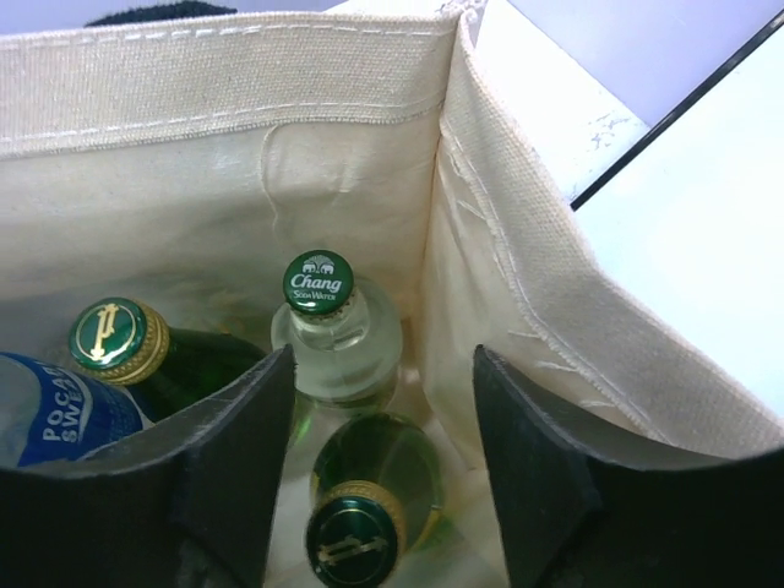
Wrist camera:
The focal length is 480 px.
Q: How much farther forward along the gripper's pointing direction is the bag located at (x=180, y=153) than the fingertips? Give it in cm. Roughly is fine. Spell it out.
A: Four centimetres.
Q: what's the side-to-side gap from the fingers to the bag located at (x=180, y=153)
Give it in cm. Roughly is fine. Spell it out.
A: Six centimetres left.
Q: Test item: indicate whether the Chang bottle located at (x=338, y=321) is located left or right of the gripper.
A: Left.
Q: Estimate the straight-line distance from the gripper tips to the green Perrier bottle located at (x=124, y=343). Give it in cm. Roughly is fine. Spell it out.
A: Eight centimetres.
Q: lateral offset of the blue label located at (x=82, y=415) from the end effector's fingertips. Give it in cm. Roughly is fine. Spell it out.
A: Twelve centimetres left.
